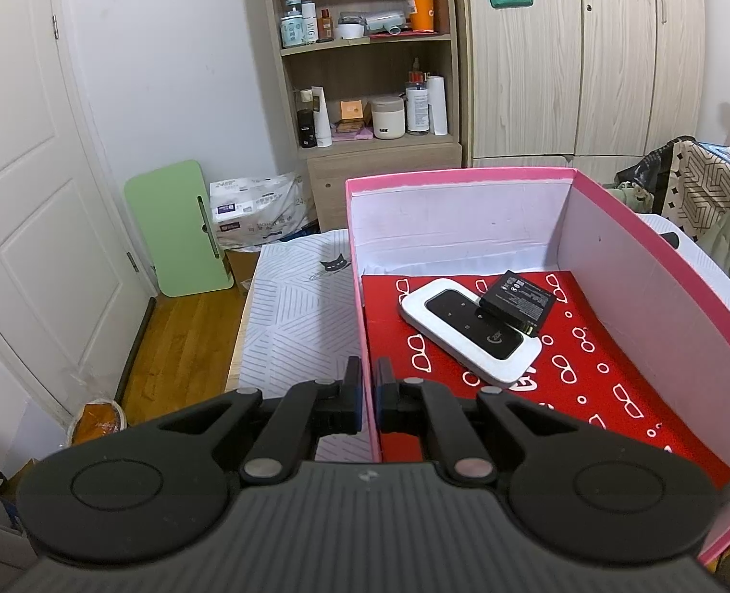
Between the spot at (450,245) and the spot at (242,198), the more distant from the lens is the spot at (242,198).
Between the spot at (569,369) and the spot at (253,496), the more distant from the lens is the spot at (569,369).
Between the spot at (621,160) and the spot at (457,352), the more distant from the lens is the spot at (621,160).
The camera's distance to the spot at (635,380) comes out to 7.8 inches.
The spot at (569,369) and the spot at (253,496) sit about 9.0 inches from each other.
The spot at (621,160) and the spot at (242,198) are 51.6 inches apart.
